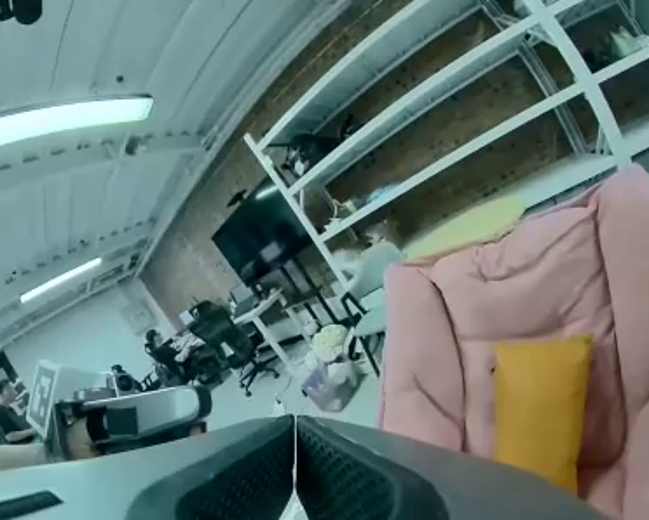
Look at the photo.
Judge whether the surface at (157, 93) lies more than 0.8 m away from the camera. (yes/no) -> Yes.
Tell me the distance from the viewpoint to the surface at (133, 138). Answer in a sentence. -> Relative to the camera, the surface at (133, 138) sits at a depth of 1.74 m.
What distance is the surface at (86, 250) from the camera at? Answer in a sentence. -> The surface at (86, 250) lies at roughly 2.95 m from the camera.
The surface at (245, 327) or the surface at (255, 68): which one is farther away from the camera? Answer in a sentence. -> Looking at the surface at (245, 327) and the surface at (255, 68), the one further back is the surface at (245, 327).
